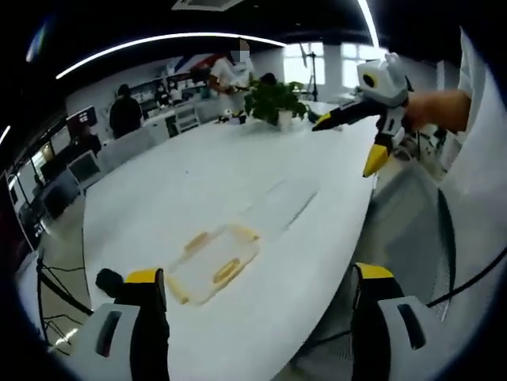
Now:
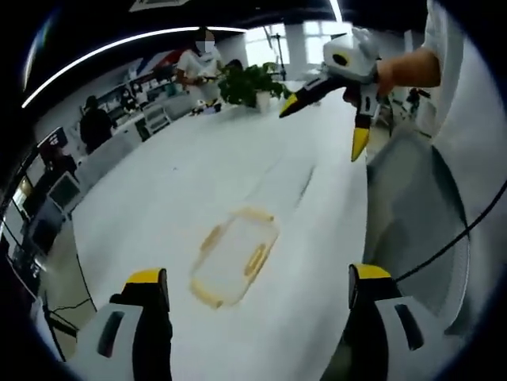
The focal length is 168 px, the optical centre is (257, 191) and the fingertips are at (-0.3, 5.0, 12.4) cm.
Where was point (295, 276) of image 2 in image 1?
[260, 295]
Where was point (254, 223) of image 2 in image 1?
[238, 239]
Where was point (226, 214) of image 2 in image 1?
[218, 225]
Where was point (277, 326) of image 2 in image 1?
[237, 332]
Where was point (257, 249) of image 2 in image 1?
[230, 262]
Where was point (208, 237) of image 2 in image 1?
[194, 240]
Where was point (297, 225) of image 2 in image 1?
[278, 249]
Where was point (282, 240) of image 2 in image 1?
[260, 260]
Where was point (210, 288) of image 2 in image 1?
[183, 285]
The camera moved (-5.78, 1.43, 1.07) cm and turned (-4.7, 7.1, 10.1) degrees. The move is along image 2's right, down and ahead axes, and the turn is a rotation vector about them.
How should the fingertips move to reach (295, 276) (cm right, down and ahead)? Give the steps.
Same point in image 1: (260, 295)
Lens distortion: large, but it has little effect on this depth
Corrected for the turn = (260, 295) rotated by (4.7, -7.1, -10.1) degrees = (256, 277)
Parallax in x = 256 − 295 = -39 px
Pixels from centre = 256 − 257 = -1 px
Depth = (focal length × move right − pixels from centre × move ahead) / parallax = (168 × (-5.78) − (-1) × 1.07) / (-39) = (-971.04 − (-1.07)) / (-39) = -969.97 / (-39) = 24.9 cm
Right of the camera ≈ 6.3 cm
Down from the camera ≈ 14.2 cm
Offset = (right, down, depth) − fingertips = (6.3, 14.2, 24.9) − (-0.3, 5.0, 12.4) = (6.6, 9.2, 12.5) cm
Between the fingers? no
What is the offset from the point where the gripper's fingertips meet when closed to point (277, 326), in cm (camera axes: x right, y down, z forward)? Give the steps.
Same point in image 1: (237, 332)
Lens distortion: too large to triangulate
Estimated depth ≈ 18.8 cm
Right of the camera ≈ 2.9 cm
Down from the camera ≈ 20.0 cm
Offset = (right, down, depth) − fingertips = (2.9, 20.0, 18.8) − (-0.3, 5.0, 12.4) = (3.2, 15.0, 6.4) cm
Between the fingers? no
